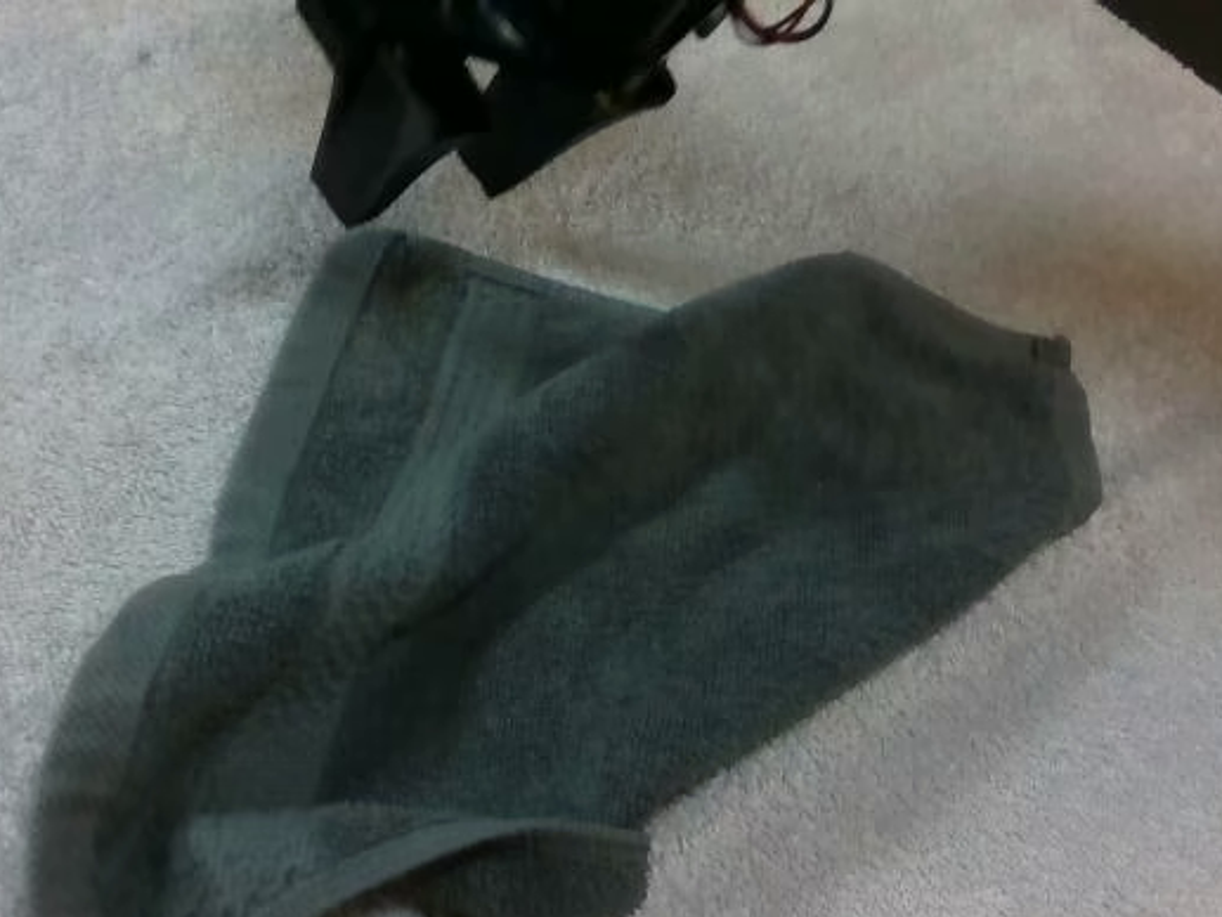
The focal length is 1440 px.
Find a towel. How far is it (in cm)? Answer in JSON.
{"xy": [580, 639], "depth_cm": 38.3}
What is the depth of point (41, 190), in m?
0.427
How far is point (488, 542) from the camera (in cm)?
38.4
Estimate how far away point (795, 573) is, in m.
0.411
